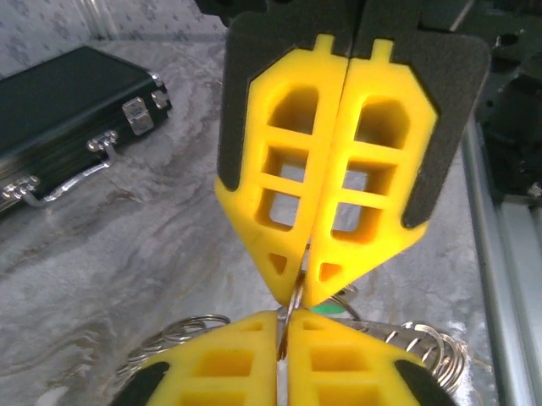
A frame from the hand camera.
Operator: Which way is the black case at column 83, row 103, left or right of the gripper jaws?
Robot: Easy: left.
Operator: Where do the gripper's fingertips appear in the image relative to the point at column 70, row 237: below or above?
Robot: The gripper's fingertips appear below the point at column 70, row 237 in the image.
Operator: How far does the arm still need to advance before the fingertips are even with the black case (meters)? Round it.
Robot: Approximately 0.31 m.
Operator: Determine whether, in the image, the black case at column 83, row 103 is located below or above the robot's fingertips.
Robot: In the image, the black case at column 83, row 103 is above the robot's fingertips.
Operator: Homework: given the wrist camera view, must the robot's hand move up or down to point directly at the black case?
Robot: The answer is up.
